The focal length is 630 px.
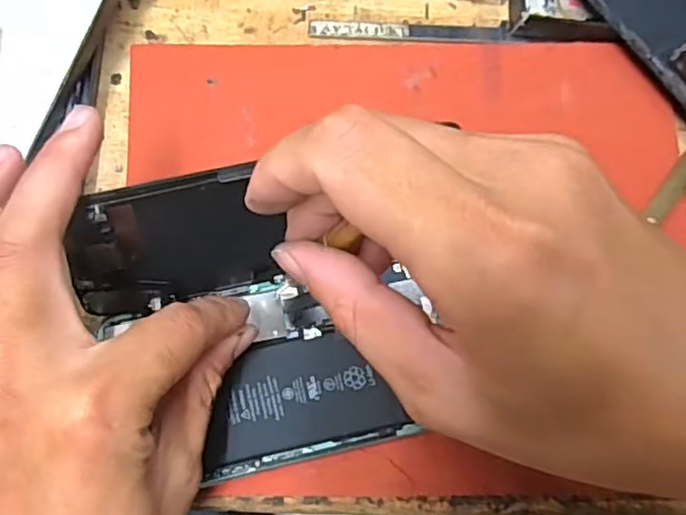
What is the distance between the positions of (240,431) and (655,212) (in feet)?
0.674

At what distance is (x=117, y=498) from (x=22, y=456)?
30mm

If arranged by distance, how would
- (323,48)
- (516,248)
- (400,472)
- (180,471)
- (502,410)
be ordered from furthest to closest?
(323,48)
(400,472)
(180,471)
(502,410)
(516,248)

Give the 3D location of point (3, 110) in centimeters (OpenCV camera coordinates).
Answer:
(-14.8, -6.4, 24.9)

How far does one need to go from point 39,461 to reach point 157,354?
0.045 meters

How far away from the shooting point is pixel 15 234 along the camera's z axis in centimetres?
16.6

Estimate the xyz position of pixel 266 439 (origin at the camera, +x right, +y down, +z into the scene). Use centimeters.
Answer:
(-3.2, 7.4, 25.3)

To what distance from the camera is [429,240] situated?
0.471 feet

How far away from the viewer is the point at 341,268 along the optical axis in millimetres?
188

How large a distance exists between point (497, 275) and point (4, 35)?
0.241 metres

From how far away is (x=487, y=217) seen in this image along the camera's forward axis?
14.2 cm

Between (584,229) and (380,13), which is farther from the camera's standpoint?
(380,13)

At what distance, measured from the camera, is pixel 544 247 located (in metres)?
0.142

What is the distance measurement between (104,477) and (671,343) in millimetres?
147

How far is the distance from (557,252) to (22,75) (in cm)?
22.9

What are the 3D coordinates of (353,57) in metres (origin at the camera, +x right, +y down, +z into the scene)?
(0.003, -0.096, 0.305)

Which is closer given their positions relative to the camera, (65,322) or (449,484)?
(65,322)

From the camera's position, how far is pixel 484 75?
12.46 inches

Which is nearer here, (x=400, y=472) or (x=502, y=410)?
(x=502, y=410)

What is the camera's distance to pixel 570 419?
16.0cm

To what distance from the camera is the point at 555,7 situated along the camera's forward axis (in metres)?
0.330

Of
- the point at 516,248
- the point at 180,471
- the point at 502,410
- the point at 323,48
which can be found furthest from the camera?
the point at 323,48

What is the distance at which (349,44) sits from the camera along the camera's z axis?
0.308 m
